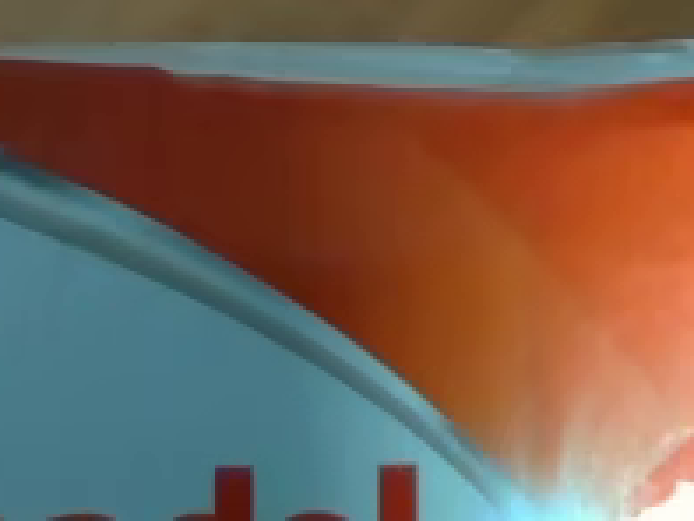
Tell me how much more distant the surface at column 325, row 40 is than the surface at column 329, row 427. 26.1 cm
From where this photo was taken, how far away is the surface at column 449, row 5? 32.3 cm
depth from camera for the surface at column 234, row 205 6.3 cm
